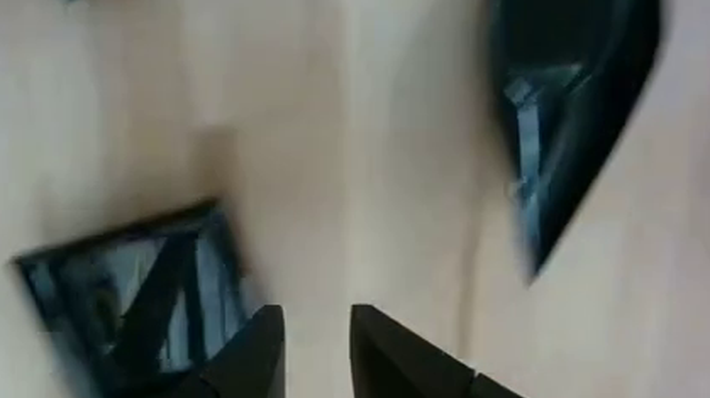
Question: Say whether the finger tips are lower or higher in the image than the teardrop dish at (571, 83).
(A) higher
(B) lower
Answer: (B) lower

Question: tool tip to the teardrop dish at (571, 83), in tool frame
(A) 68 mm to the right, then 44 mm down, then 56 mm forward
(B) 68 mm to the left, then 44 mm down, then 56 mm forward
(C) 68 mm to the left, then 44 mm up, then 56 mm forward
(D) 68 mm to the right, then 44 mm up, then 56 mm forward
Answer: (D) 68 mm to the right, then 44 mm up, then 56 mm forward

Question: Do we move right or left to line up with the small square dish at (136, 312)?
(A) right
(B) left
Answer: (B) left

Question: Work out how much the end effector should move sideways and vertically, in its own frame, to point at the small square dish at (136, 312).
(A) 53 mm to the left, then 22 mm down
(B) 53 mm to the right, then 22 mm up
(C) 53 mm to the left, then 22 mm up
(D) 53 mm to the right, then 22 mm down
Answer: (A) 53 mm to the left, then 22 mm down

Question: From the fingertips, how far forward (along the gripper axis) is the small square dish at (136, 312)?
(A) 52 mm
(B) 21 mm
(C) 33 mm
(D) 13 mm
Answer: (A) 52 mm

